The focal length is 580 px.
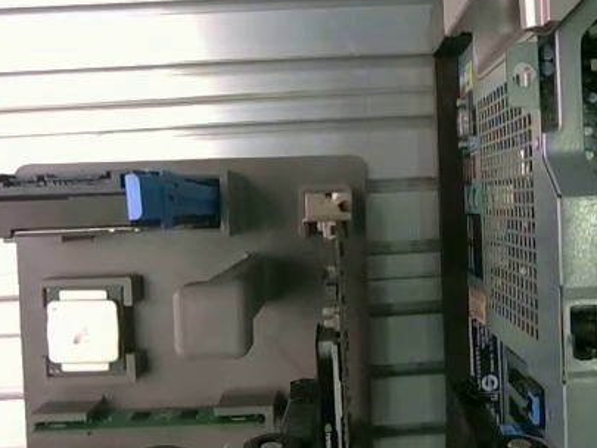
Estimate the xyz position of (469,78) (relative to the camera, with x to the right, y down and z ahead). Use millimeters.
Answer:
(96, -82, 318)

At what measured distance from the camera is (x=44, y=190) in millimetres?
223

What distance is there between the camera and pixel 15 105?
38.7 centimetres

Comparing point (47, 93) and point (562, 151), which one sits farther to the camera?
point (47, 93)

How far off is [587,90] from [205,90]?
237 millimetres

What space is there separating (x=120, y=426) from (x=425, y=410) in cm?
18.8

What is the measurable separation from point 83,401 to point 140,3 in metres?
0.253

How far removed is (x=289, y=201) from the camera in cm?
36.8

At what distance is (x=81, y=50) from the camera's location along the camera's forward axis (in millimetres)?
382

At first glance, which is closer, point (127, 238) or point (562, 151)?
point (562, 151)

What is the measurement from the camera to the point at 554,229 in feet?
0.654

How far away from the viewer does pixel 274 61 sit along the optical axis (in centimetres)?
37.2

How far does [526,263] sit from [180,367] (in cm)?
23.3

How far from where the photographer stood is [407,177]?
0.367 metres

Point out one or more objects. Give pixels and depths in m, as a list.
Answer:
- gpu (332,413): 0.292 m

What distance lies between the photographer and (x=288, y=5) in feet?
1.211

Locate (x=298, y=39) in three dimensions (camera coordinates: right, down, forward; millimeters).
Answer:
(1, -117, 369)

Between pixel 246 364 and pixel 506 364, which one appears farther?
pixel 246 364
